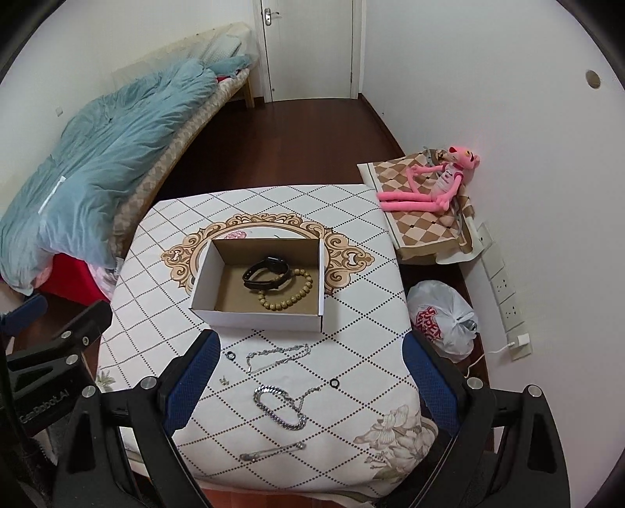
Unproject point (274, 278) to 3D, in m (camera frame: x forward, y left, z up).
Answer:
(0.391, 0.059, -0.021)

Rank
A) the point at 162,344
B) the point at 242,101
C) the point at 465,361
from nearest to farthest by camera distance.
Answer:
the point at 162,344 < the point at 465,361 < the point at 242,101

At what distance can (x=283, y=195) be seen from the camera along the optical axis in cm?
50.5

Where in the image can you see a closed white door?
(308, 47)

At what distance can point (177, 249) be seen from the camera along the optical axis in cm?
43.7

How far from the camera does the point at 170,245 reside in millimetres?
444

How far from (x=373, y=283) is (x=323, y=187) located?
255 mm

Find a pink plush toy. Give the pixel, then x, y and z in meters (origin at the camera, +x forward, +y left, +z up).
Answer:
(448, 181), at (0.681, -0.463, 0.282)

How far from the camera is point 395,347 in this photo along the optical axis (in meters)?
0.32

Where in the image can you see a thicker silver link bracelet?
(279, 408)

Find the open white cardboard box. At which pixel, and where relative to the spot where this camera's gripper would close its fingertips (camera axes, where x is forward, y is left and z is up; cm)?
(219, 312), offset (16.0, 11.8, -2.4)

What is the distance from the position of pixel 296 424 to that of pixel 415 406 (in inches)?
6.55

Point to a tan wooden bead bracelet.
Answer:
[289, 294]

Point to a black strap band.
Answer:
[265, 271]

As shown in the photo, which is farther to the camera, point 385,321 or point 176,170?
point 176,170

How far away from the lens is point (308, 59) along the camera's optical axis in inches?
63.30

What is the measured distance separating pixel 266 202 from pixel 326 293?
0.805ft

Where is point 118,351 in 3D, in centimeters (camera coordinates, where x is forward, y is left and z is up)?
(31.5, 35.3, -15.8)

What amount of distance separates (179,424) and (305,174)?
4.351ft

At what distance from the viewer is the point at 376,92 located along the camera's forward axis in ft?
4.93

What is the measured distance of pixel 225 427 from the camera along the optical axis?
0.868ft

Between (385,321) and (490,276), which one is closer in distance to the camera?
(385,321)

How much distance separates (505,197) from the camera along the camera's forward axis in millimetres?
505
